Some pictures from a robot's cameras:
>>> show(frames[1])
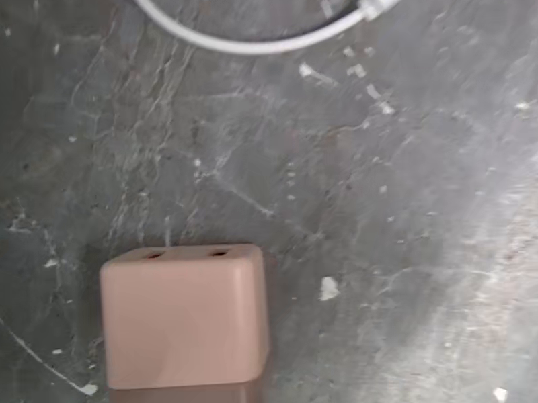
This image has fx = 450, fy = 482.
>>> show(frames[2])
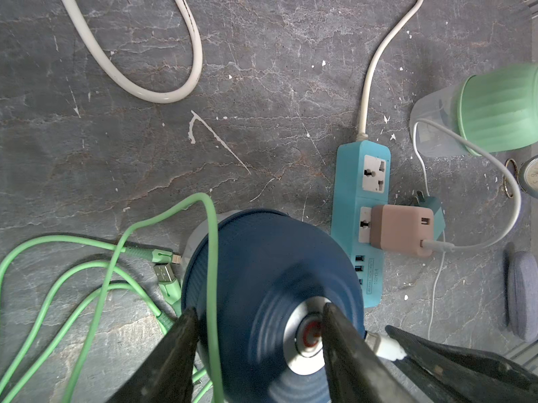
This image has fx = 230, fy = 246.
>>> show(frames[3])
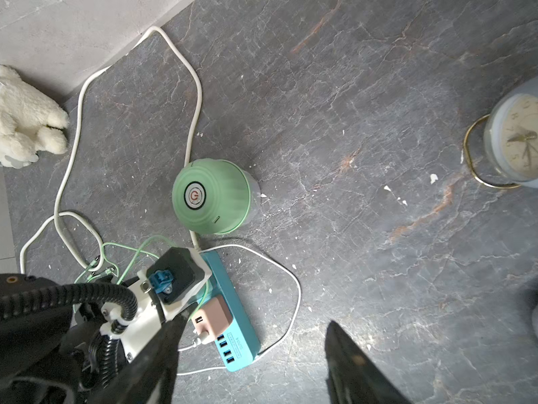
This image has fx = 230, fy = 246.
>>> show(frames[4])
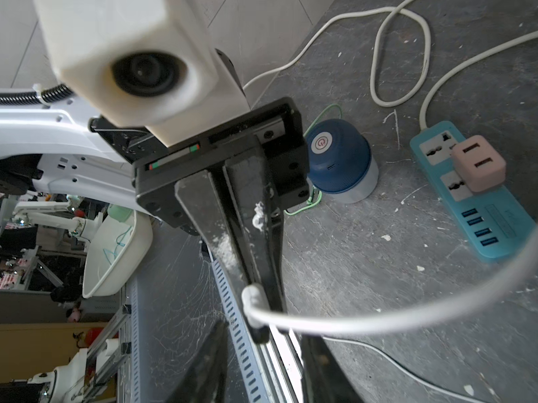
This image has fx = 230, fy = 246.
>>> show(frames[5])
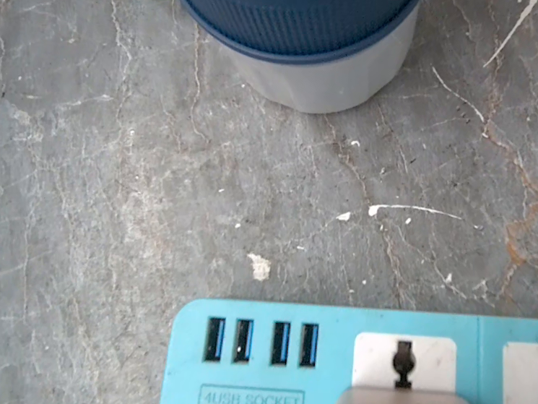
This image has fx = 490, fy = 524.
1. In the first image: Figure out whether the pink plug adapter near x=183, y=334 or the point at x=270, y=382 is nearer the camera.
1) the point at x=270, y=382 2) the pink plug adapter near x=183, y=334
2
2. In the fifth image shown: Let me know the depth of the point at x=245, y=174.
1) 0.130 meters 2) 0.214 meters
2
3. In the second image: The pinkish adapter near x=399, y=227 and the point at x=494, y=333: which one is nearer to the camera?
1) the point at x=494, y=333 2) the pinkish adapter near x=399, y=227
2
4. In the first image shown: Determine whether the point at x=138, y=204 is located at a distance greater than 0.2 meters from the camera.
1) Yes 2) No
2
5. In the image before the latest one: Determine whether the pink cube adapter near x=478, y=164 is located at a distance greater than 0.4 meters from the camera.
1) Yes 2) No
2
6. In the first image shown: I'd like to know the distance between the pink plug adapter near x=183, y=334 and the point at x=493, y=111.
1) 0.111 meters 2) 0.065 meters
1
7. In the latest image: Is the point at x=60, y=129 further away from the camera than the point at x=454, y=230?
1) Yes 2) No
1
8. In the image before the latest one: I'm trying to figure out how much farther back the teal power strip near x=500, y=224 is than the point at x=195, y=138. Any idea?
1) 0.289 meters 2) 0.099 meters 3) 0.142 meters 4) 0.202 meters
2
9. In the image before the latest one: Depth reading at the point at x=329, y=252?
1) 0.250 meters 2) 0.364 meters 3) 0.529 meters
2
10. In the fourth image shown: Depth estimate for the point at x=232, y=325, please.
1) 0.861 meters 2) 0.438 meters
2
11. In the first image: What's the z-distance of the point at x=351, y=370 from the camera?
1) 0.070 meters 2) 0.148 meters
2
